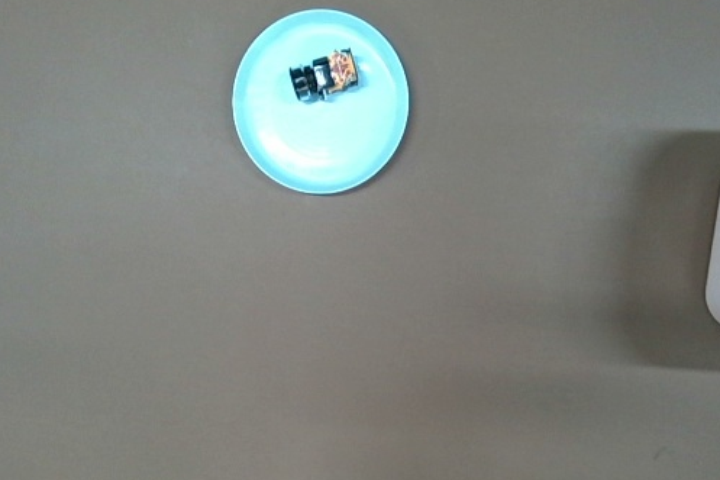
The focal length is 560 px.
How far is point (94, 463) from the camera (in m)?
0.68
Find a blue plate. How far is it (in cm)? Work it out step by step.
Pixel: (323, 147)
Edges: (320, 10), (320, 193)
Size in the image = 193 - 10 = 183 px
Real size ~ 18.5 cm
Distance from the camera = focal length * real size / size in the image = 560 * 18.5 / 183 = 56.6 cm
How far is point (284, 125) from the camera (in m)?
0.60
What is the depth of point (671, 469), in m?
0.65
